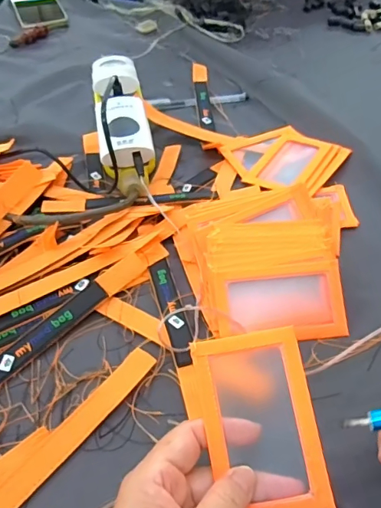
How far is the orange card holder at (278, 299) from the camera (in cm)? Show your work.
Endpoints: (209, 306), (343, 291)
Actual span ≈ 11.0 cm
Apparent span = √((343 - 209)² + (306 - 291)²) = 135 px
Focal length ≈ 450 px
Distance = focal length · actual span / apparent span = 450 · 11.0 / 135 = 36.7 cm
